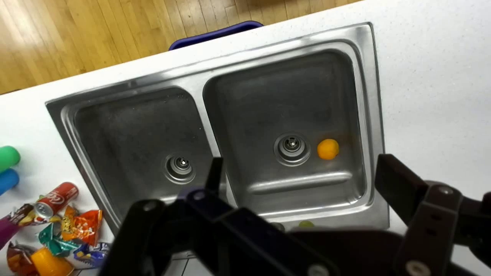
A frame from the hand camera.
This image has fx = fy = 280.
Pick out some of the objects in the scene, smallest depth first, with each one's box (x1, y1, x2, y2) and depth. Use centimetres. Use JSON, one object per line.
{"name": "red soda can", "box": [34, 182, 79, 217], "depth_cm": 75.2}
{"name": "green cup", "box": [0, 146, 20, 173], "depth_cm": 80.0}
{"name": "orange ball", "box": [317, 139, 339, 160], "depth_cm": 82.0}
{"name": "stainless steel sink", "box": [47, 24, 389, 232], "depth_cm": 82.3}
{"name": "blue cup", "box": [0, 169, 20, 196], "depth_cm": 82.3}
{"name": "purple cup", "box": [0, 216, 21, 249], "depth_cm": 84.1}
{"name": "orange snack bag", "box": [61, 205, 102, 246], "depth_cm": 84.7}
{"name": "orange plastic cup", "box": [31, 247, 74, 276], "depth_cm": 90.8}
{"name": "dark blue plastic bin", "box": [169, 21, 263, 50], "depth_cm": 94.3}

